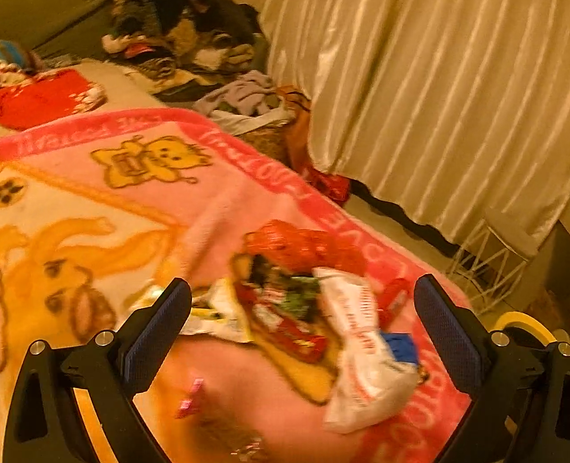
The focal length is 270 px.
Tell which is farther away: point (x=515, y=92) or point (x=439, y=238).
point (x=439, y=238)
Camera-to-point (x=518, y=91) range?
81.2 centimetres
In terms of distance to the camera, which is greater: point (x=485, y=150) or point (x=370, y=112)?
point (x=370, y=112)
